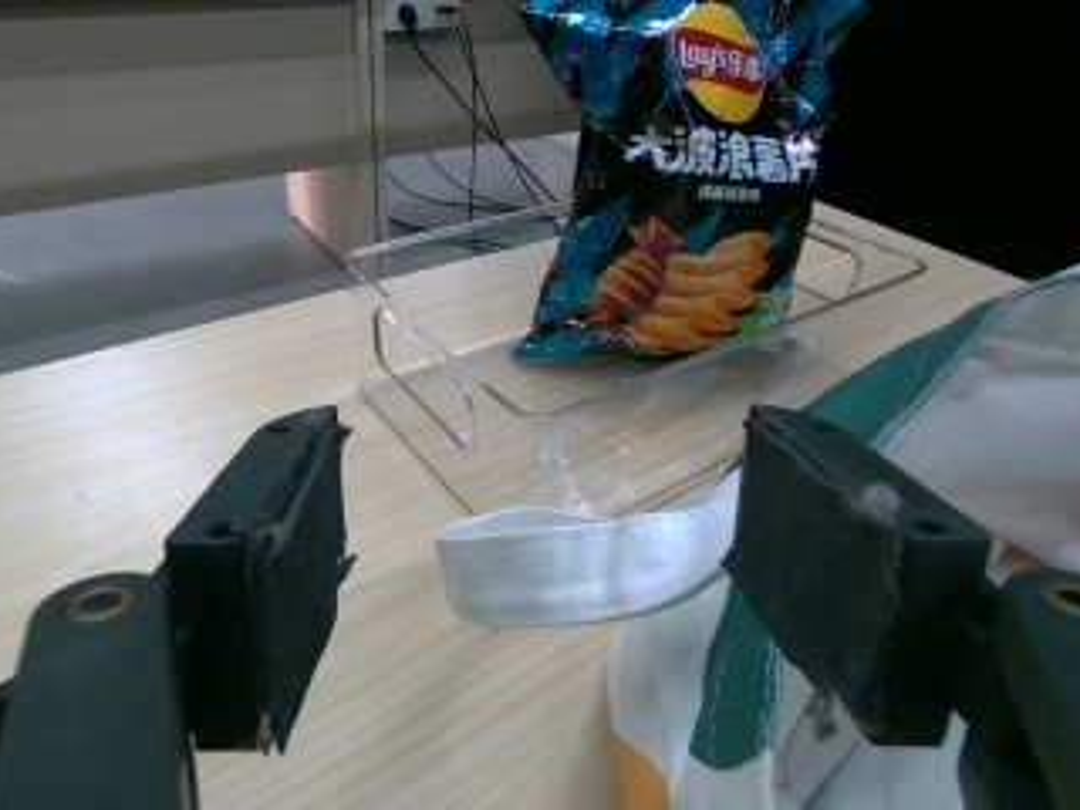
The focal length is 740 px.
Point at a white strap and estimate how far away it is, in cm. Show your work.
Location: (541, 565)
Endpoints: (588, 516), (604, 620)
Size in the image = sqrt((604 - 588)^2 + (620 - 516)^2) = 105 px
True size ≈ 2.5 cm
Depth = focal length * true size / size in the image = 740 * 2.5 / 105 = 17.6 cm
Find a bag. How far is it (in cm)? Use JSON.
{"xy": [1031, 410], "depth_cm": 26.2}
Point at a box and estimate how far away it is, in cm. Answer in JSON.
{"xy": [592, 433], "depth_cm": 28.1}
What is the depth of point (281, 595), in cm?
7.6
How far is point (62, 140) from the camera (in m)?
1.268
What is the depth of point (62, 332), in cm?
157.0
